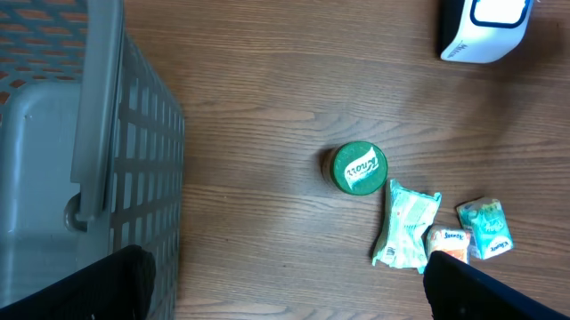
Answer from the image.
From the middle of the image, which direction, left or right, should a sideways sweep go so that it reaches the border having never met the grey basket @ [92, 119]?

right

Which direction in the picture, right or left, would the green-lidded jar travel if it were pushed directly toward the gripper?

left

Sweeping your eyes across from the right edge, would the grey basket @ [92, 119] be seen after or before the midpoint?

after

